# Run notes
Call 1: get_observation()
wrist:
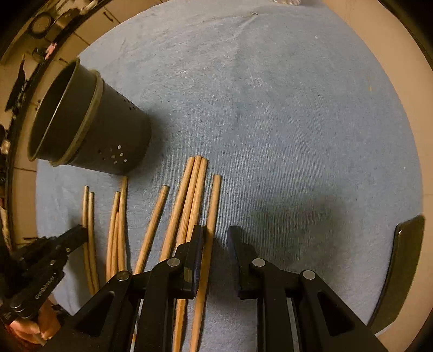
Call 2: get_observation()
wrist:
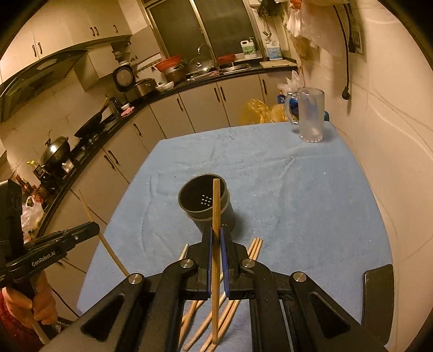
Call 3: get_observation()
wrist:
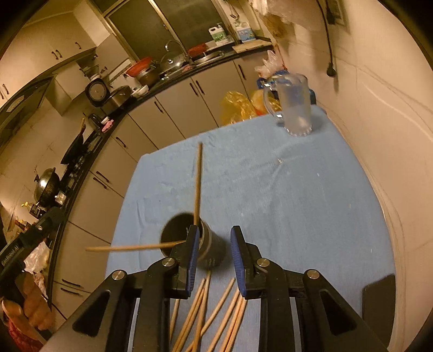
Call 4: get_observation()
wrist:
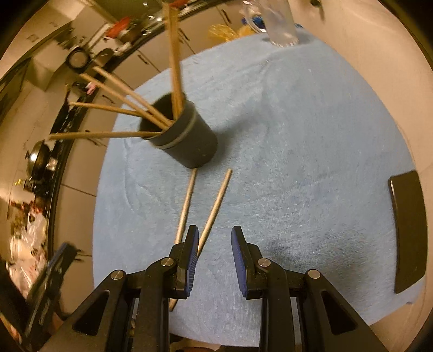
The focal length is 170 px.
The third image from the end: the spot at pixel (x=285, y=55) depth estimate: 109.7 cm
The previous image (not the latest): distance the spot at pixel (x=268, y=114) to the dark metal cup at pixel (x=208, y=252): 43.9 cm
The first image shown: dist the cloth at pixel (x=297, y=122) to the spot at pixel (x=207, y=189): 9.9 cm
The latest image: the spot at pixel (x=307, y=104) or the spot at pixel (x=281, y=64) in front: the spot at pixel (x=307, y=104)
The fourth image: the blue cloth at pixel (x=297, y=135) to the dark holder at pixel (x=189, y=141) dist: 15.2 cm
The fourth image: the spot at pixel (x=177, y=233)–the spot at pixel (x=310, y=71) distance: 38.9 cm
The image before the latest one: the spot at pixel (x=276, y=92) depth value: 68.9 cm
